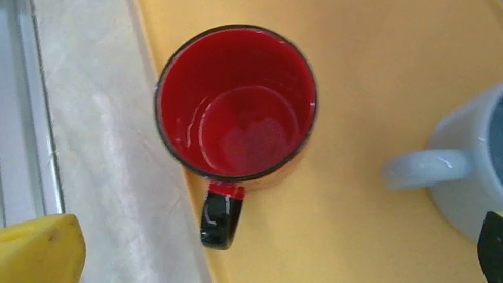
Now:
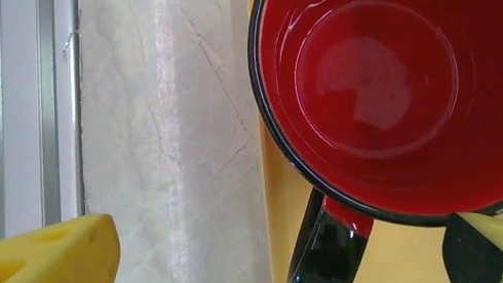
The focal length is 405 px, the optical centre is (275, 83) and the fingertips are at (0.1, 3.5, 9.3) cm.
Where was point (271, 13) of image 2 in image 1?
[166, 110]
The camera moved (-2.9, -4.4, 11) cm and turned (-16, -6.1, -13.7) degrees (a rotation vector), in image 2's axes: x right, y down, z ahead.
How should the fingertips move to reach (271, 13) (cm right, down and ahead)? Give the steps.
In image 1: (166, 110)
Lens distortion: small
With the camera's turn undone = (166, 110) rotated by (16, 6.1, 13.7) degrees = (219, -25)
Shift in x = 219 - 271 = -52 px
Pixels from centre = 219 - 275 = -56 px
Depth = (focal length * move right - pixels from centre * move ahead) / shift = (405 * (-2.9) - (-56) * 11) / (-52) = (-1174.5 - (-616)) / (-52) = -558.5 / (-52) = 10.7 cm
Right of the camera = (x - centre x) * depth / focal length = (271 - 275) * 10.7 / 405 = -0.1 cm
Down from the camera = (y - centre y) * depth / focal length = (13 - 83) * 10.7 / 405 = -1.8 cm
Offset = (right, down, depth) - fingertips = (-0.1, -1.8, 10.7) - (0.1, 3.5, 9.3) = (-0.2, -5.3, 1.4) cm
Between the fingers? no
